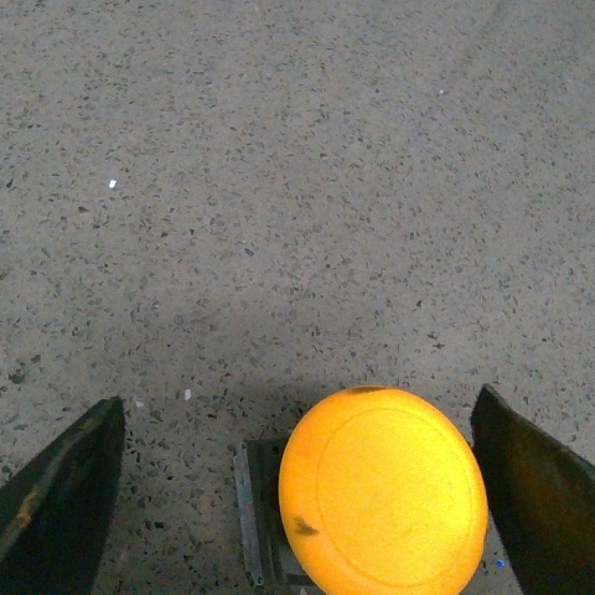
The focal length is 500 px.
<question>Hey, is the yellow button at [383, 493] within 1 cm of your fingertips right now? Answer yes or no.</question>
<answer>no</answer>
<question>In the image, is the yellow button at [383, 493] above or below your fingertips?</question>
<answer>below</answer>
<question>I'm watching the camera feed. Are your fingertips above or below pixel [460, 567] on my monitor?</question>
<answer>above</answer>
